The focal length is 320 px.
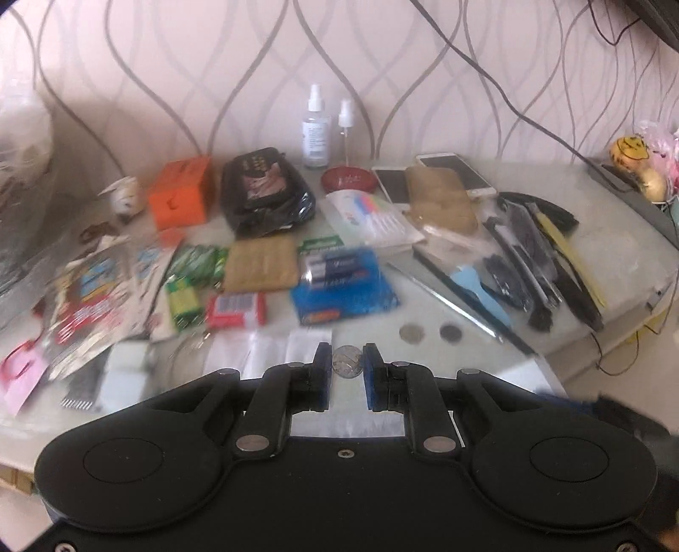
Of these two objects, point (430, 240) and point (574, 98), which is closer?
point (430, 240)

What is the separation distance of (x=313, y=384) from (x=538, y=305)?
0.24 metres

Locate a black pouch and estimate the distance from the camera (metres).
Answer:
[267, 191], 0.337 metres

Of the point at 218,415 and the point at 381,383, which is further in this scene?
the point at 381,383

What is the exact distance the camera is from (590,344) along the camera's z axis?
15.48 inches

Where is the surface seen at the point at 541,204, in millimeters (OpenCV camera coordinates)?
(287, -102, 391)

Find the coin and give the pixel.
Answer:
[347,361]

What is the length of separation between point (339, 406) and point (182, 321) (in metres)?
0.14

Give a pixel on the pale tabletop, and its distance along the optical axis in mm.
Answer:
[475,352], 227 mm

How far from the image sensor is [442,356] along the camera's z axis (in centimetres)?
22.4

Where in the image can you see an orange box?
[181,198]

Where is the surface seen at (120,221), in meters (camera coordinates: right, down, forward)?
(-0.295, -0.070, 0.338)

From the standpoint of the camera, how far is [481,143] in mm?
515

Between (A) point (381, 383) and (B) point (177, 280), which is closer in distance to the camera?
(A) point (381, 383)

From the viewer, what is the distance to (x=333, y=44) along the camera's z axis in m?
0.36

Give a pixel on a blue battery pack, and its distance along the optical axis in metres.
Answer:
(344, 287), 0.261 metres

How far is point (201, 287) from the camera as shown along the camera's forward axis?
25.5cm

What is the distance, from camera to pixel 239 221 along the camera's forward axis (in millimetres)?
316

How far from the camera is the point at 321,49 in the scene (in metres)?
0.36

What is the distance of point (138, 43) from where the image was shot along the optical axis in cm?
27.6

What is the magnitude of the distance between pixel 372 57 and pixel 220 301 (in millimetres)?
394

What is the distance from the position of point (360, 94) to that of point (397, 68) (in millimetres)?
73
